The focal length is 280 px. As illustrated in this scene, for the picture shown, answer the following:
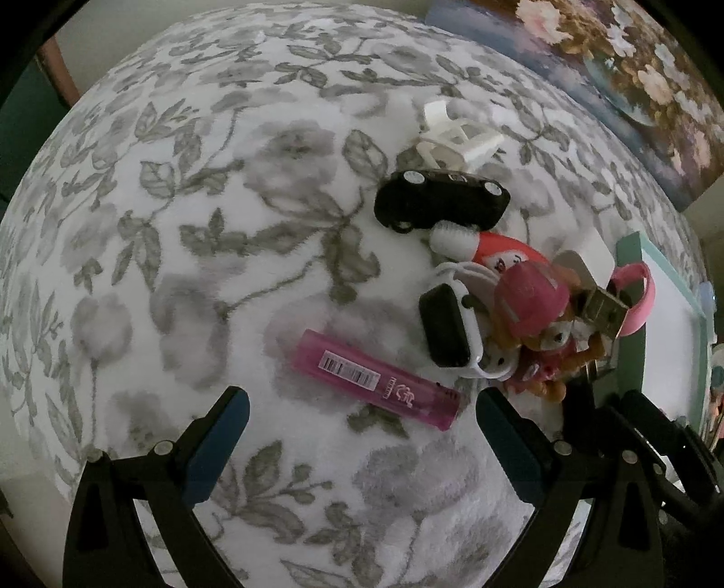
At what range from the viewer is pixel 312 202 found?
14.2 centimetres

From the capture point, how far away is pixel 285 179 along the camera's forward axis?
143 mm

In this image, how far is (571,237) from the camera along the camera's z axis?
0.493 feet

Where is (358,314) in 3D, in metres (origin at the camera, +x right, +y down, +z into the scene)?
(-0.001, 0.002, 0.133)

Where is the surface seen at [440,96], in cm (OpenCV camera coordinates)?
(6.6, -18.0, 17.4)

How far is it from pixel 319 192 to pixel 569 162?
0.773ft

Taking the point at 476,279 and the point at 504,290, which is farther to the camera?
the point at 476,279

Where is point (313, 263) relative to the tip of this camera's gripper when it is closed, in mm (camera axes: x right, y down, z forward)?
(-23, -58, 5)

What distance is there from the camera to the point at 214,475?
7.1 centimetres

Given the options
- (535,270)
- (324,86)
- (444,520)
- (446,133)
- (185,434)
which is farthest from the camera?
(324,86)

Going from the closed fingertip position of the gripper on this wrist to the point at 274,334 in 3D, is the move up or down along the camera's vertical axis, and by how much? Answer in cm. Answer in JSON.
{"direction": "up", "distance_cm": 2.4}

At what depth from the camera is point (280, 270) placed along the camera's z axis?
133mm

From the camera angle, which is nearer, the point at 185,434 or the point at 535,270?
the point at 185,434

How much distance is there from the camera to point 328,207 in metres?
0.142

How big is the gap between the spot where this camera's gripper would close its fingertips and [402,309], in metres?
0.042

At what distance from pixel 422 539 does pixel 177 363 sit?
0.529 feet

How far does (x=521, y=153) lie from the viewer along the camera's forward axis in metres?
0.172

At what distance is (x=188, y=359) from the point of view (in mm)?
119

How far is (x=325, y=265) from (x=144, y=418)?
0.433 feet

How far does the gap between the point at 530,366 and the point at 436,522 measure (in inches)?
3.80

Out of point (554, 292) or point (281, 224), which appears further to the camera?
point (281, 224)

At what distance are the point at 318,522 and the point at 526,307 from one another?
5.43 inches

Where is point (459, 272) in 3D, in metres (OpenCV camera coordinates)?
(0.045, -0.018, 0.121)

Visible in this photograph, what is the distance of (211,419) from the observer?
81mm

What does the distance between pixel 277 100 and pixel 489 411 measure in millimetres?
235

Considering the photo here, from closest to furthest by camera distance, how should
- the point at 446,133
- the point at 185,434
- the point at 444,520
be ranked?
the point at 185,434 < the point at 444,520 < the point at 446,133

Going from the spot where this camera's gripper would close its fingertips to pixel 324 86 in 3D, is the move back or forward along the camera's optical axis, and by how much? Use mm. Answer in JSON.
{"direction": "forward", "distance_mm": 34}
